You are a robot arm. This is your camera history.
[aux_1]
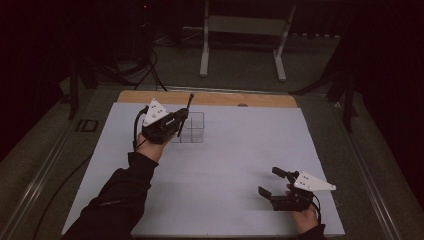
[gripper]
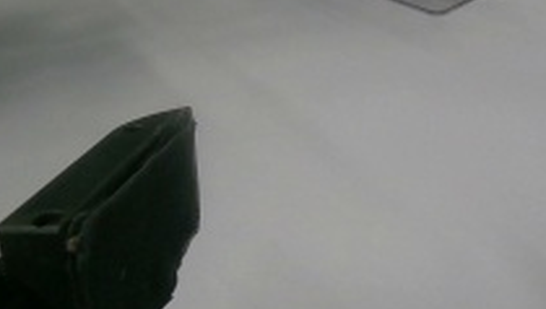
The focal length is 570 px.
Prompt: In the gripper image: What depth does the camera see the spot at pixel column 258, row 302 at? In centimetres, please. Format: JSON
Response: {"result_cm": 20.2}

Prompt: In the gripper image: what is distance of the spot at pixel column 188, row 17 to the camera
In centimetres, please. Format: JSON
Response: {"result_cm": 40.9}

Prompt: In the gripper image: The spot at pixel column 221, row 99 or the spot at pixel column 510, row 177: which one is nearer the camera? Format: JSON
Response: {"result": "spot at pixel column 510, row 177"}

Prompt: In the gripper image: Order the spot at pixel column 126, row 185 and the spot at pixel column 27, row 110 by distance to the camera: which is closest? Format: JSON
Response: {"result": "spot at pixel column 126, row 185"}

